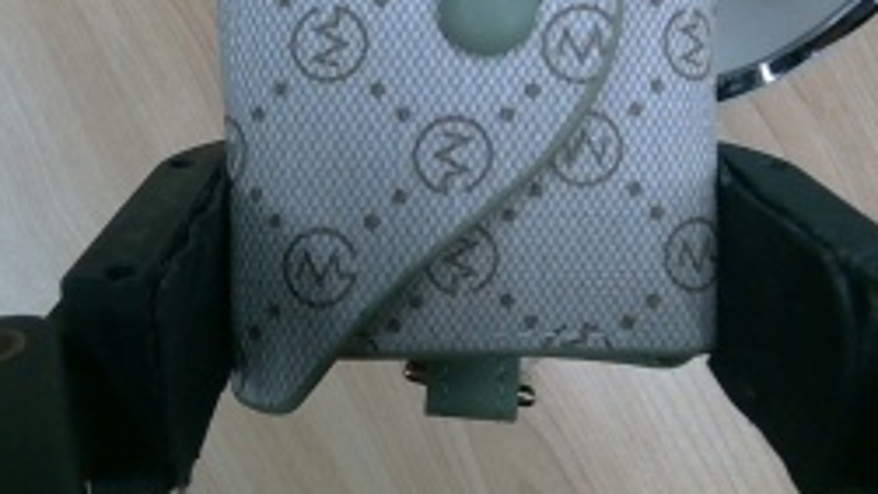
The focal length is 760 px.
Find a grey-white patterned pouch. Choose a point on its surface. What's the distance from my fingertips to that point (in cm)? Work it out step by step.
Where the fingertips would meet: pixel (464, 187), depth ≈ 11.2 cm
Grey-white patterned pouch: pixel (470, 22), depth ≈ 8.1 cm
Ahead = object depth - fingertip depth = 8.1 - 11.2 = -3.1 cm
Right of the fingertips ≈ -0.2 cm
Down from the fingertips ≈ -1.9 cm
Total distance = √(ahead² + right² + down²) = √((-3.1)² + (-0.2)² + (-1.9)²) = 3.6 cm
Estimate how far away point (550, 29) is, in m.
0.081
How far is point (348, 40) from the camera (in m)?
0.082
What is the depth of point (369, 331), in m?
0.085
